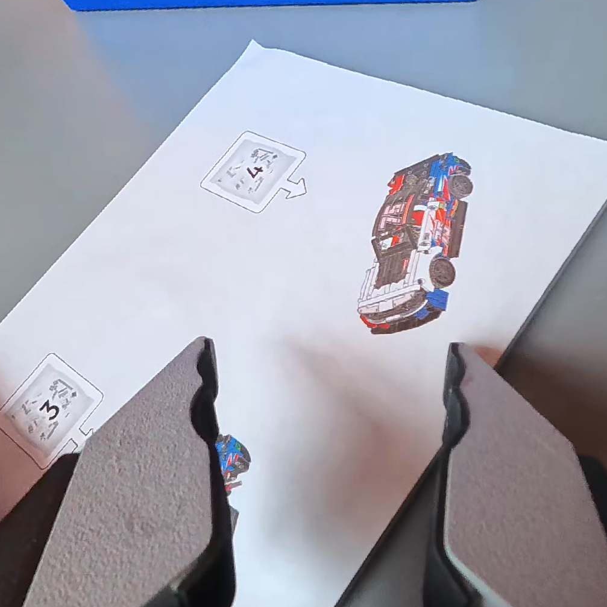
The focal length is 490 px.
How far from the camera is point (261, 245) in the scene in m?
0.210

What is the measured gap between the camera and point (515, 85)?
21.7 cm

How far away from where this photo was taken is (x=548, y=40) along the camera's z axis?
0.225 m

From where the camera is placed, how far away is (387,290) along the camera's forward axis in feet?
0.594

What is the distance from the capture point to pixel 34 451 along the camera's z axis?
0.189 metres

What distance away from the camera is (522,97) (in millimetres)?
213

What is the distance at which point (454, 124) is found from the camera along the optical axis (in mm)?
213

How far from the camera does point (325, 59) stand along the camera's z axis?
264mm

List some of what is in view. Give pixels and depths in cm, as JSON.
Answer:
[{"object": "open white instruction booklet", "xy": [286, 285], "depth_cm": 19.6}]
